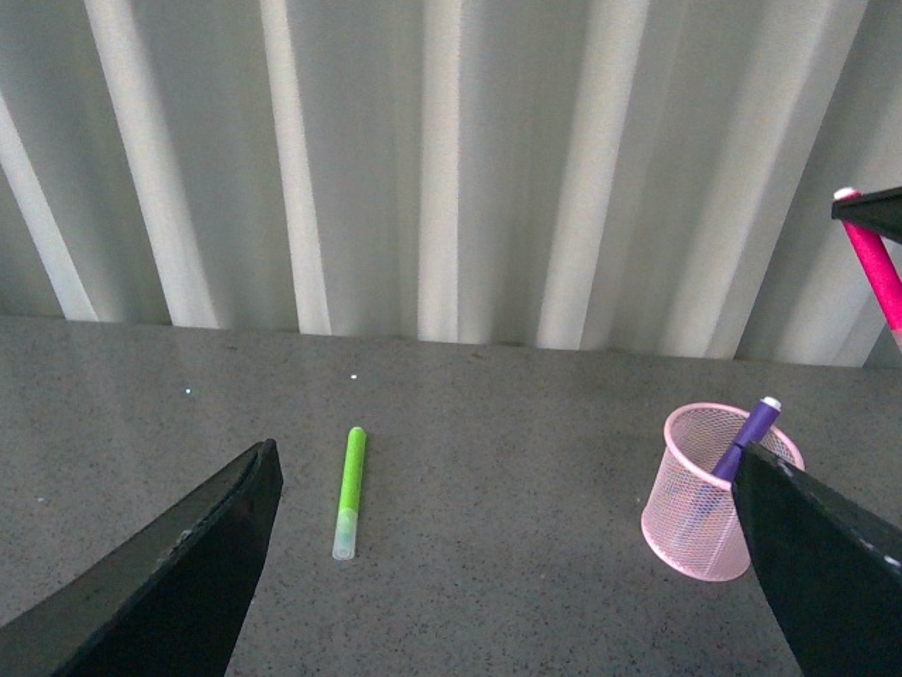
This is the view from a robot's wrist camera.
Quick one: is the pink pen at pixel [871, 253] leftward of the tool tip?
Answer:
nope
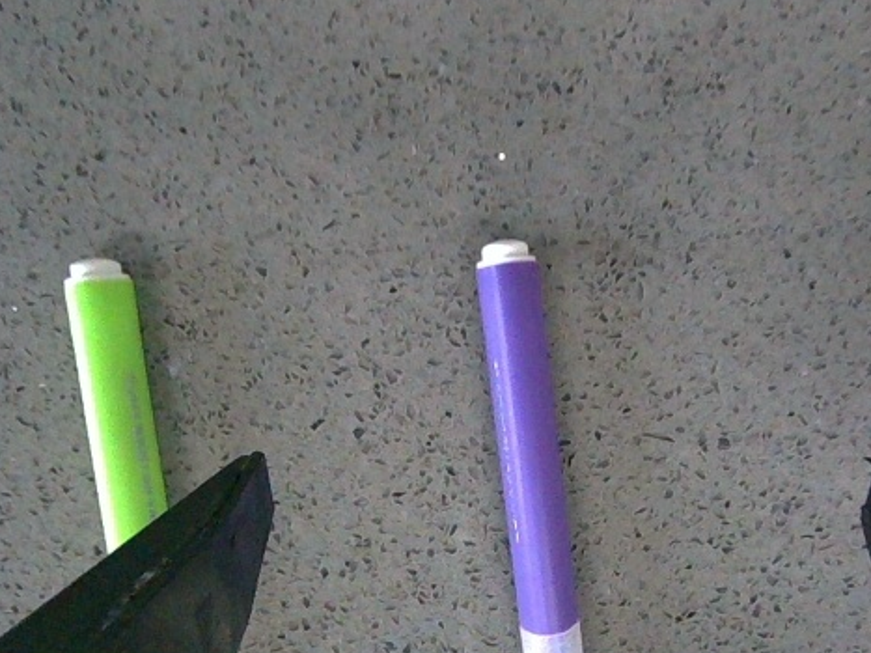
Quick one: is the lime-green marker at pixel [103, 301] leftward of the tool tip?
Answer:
yep
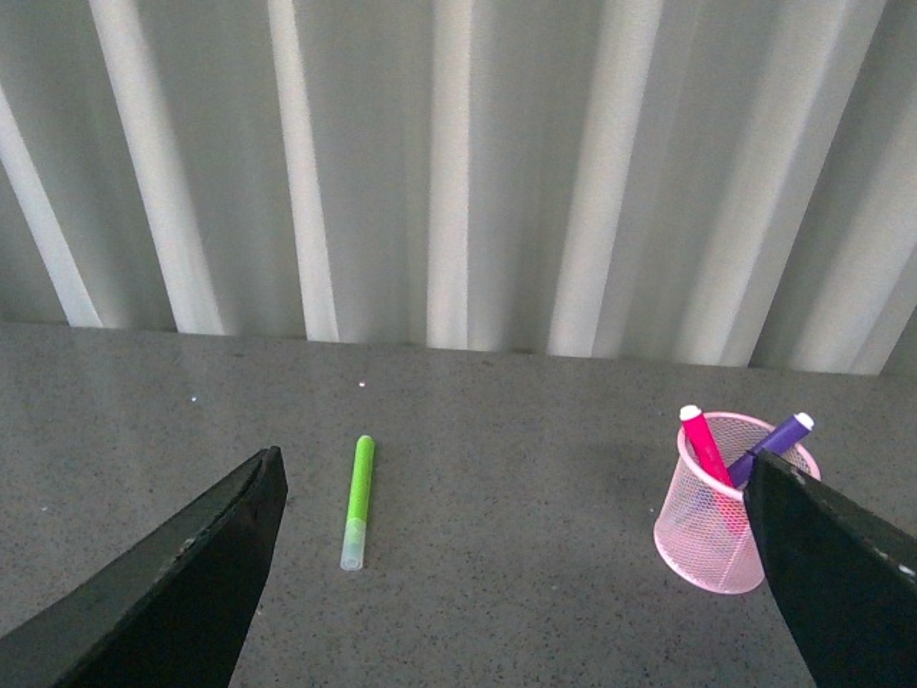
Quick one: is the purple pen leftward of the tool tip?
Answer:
nope
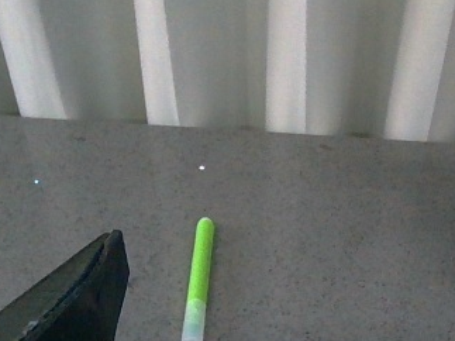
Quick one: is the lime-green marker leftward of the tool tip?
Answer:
yep
